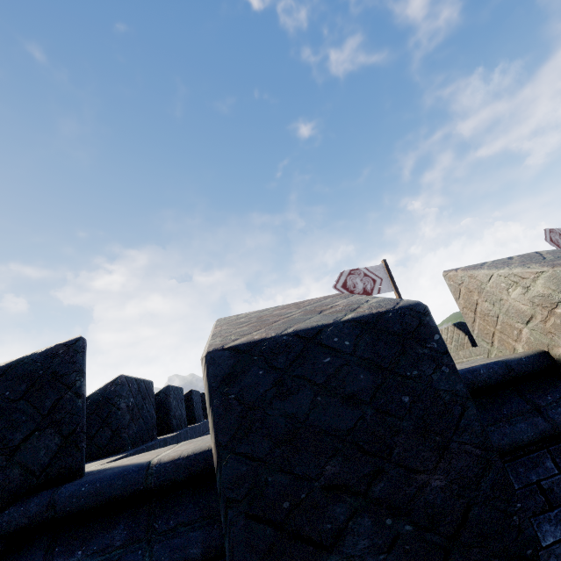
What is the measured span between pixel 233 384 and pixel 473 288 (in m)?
2.61

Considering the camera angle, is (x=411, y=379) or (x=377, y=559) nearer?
(x=377, y=559)

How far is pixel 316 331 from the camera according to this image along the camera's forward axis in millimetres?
1556

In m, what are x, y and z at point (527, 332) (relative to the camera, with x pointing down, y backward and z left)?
(0.45, -2.36, -2.08)

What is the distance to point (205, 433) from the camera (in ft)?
25.8

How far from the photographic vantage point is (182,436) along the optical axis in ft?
17.7

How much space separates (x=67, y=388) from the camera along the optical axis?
78.9 inches

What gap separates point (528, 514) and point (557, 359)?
1.12m

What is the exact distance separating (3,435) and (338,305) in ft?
7.42

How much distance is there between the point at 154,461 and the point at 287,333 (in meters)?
1.18

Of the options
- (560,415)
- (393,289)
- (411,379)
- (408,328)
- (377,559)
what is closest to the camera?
(377,559)

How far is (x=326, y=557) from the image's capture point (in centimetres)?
117

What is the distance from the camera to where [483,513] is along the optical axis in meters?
1.28

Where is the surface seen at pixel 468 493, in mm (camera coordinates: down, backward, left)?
(1002, -1307, -878)

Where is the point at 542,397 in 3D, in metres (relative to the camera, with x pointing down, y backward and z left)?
(0.86, -2.05, -1.92)

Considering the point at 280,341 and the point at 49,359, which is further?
the point at 49,359

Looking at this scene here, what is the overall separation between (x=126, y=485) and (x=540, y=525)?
2.52 m

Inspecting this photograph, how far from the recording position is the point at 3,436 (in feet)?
5.50

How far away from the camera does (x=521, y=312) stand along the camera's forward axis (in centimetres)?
237

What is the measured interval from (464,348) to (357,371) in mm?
10933

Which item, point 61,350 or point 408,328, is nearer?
point 408,328

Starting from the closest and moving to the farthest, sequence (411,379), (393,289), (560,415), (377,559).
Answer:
1. (377,559)
2. (411,379)
3. (560,415)
4. (393,289)

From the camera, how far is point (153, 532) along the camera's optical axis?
1.55 m
